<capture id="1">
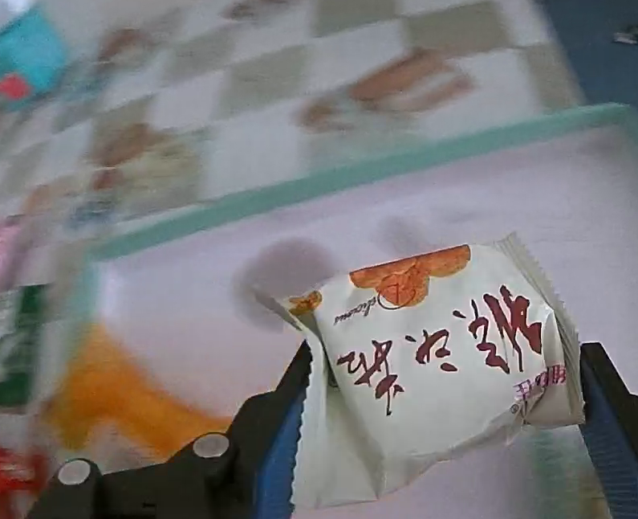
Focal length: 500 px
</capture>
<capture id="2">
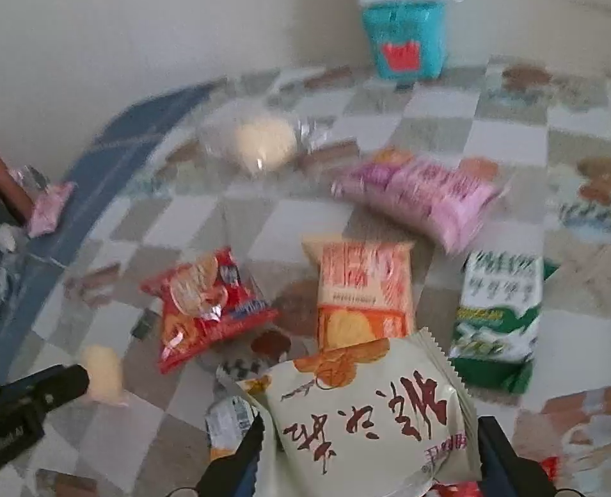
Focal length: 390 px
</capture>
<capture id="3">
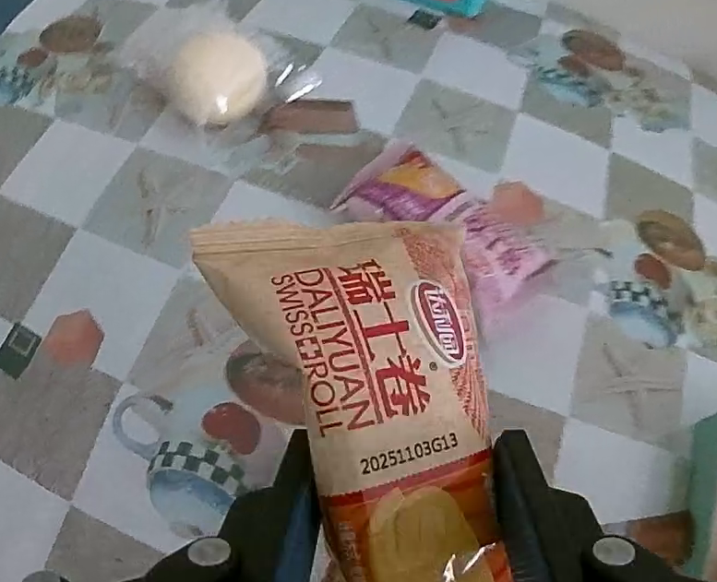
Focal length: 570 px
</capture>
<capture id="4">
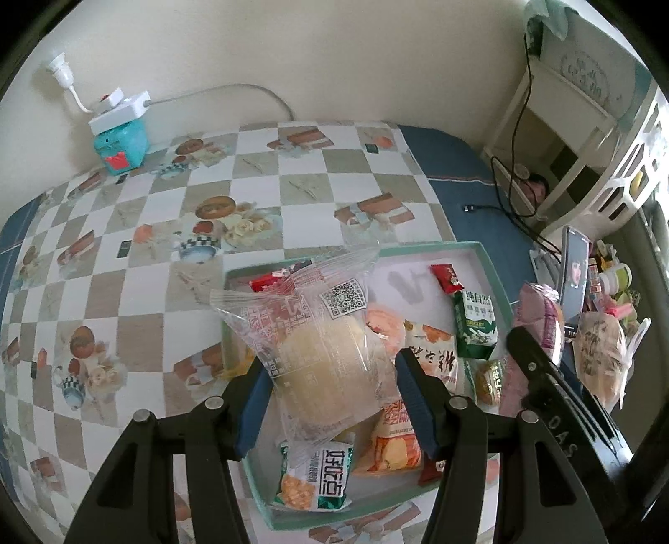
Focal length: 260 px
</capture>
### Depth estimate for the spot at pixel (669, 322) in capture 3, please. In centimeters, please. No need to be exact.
About 29 cm

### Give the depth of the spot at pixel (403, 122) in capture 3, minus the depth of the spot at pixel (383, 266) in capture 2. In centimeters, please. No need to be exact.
13 cm

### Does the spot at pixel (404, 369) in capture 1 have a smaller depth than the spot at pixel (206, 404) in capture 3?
Yes

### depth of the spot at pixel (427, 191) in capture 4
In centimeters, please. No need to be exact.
About 34 cm

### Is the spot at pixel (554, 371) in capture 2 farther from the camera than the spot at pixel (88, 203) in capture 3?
No

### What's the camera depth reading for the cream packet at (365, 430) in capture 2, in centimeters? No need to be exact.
About 10 cm

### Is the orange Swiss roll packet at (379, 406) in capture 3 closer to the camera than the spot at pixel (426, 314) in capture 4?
Yes

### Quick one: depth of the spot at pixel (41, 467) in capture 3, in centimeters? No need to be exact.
About 22 cm

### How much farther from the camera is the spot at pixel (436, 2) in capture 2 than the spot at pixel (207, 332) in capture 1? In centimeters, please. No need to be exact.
10 cm

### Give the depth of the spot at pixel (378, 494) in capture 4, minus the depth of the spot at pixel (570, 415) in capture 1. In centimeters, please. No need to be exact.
8 cm

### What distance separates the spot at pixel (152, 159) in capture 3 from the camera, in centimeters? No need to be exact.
About 30 cm

